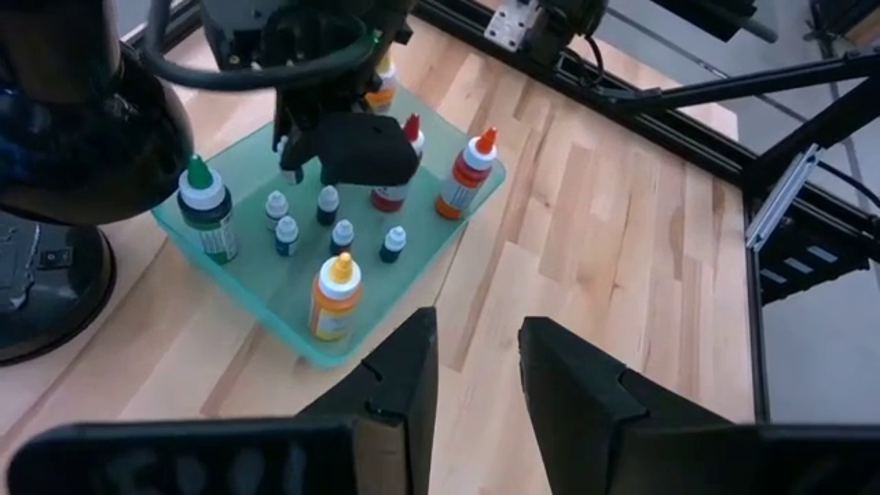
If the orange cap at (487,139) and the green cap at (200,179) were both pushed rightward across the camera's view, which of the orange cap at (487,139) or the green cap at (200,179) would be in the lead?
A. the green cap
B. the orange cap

B.

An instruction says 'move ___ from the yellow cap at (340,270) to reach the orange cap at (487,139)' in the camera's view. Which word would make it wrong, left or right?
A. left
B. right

A.

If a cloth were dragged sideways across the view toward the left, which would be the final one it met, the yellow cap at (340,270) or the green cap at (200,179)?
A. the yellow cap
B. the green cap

B.

